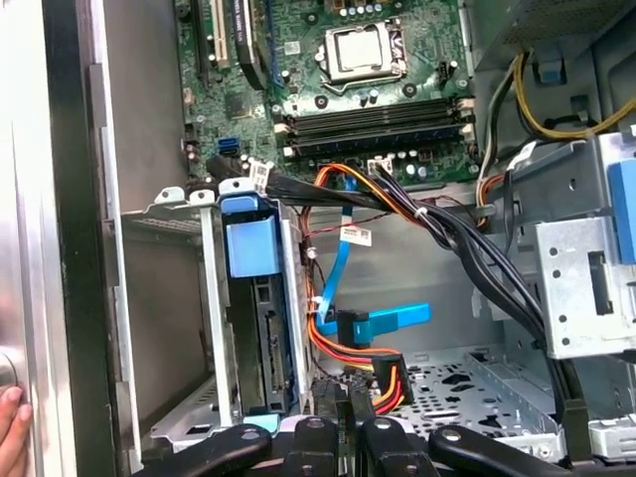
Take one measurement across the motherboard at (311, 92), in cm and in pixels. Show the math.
Physical span ≈ 24.2 cm
Edges: (183, 92), (470, 92)
Span in the image = 470 - 183 = 287 px
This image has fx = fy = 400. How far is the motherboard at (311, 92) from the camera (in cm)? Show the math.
Distance from the camera = focal length × physical span / span in the image = 400 × 24.2 / 287 = 33.7 cm
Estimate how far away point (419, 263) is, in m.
0.340
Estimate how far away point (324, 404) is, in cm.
14.5
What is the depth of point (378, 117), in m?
0.321
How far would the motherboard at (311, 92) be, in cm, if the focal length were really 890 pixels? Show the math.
Distance from the camera = focal length × physical span / span in the image = 890 × 24.2 / 287 = 75.0 cm
